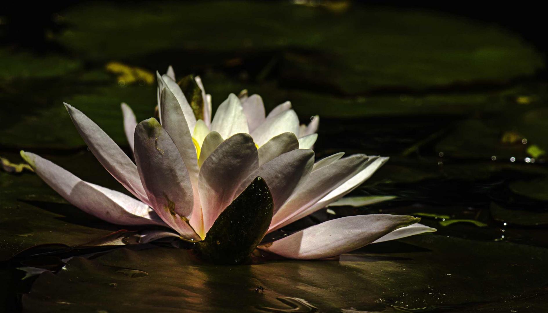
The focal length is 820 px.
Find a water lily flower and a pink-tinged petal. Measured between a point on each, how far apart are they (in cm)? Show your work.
Water lily flower: pixel (225, 178), depth ~ 23.1 cm
Pink-tinged petal: pixel (337, 236), depth ~ 23.5 cm
Gap across the image ~ 3.6 cm
Depth gap = 23.5 - 23.1 = 0.4 cm
Distance = sqrt(gap across the image**2 + depth gap**2) = sqrt(3.6**2 + 0.4**2) = 3.6 cm
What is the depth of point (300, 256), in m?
0.238
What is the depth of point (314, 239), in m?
0.238
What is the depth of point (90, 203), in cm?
24.7
